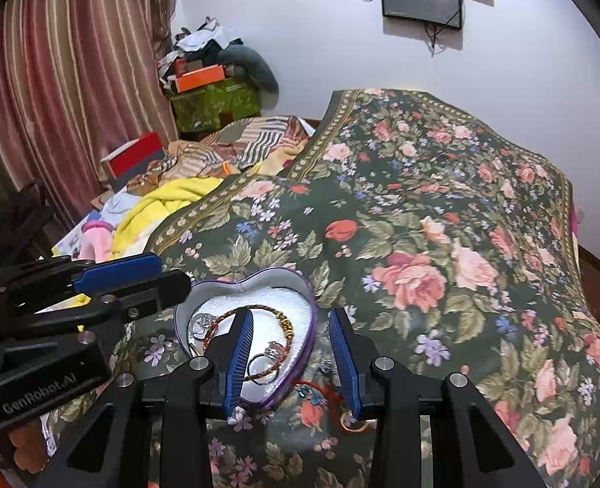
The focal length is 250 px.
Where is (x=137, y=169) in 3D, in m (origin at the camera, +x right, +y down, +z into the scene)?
(-0.672, -0.318, 0.868)

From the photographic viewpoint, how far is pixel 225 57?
1093 mm

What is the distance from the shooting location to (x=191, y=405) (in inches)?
2.17

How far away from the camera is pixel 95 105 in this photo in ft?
3.239

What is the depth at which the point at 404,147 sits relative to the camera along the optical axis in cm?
49.6

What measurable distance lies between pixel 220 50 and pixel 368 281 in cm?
151.2

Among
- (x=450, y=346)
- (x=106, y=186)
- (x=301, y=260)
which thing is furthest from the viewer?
(x=106, y=186)

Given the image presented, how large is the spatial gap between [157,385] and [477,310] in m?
0.209

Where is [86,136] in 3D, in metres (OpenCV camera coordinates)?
(-1.269, -0.673, 1.001)

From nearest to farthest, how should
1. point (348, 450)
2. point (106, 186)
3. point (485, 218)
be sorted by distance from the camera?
point (348, 450) → point (485, 218) → point (106, 186)

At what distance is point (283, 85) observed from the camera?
1.386 metres

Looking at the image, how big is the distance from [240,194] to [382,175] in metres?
0.287

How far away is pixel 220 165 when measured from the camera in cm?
75.5

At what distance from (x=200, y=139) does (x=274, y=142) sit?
837 millimetres

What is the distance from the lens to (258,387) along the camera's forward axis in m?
0.127

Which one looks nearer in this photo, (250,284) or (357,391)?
(357,391)

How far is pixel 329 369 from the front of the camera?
0.529ft

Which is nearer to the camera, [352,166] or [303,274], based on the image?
[303,274]

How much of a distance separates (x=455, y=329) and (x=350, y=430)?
0.333ft

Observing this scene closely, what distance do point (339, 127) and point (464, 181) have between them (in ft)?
0.934

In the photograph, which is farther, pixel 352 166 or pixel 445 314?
pixel 352 166

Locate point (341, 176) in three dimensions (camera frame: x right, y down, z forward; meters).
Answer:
(0.075, -0.121, 0.437)

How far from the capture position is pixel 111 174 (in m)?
0.813
